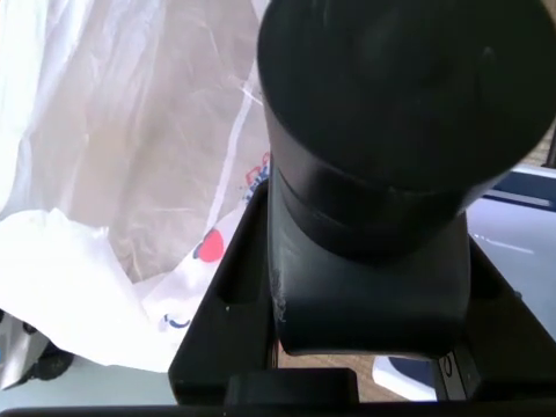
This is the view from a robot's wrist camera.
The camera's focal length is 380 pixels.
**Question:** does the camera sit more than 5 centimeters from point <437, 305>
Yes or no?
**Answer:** Yes

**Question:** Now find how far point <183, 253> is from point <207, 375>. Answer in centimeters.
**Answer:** 27.5 centimeters

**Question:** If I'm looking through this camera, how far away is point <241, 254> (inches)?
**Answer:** 3.7 inches

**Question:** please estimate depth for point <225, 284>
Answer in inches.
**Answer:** 3.4 inches

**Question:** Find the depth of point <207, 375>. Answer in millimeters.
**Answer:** 69 millimeters

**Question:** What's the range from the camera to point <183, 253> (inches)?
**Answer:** 13.2 inches

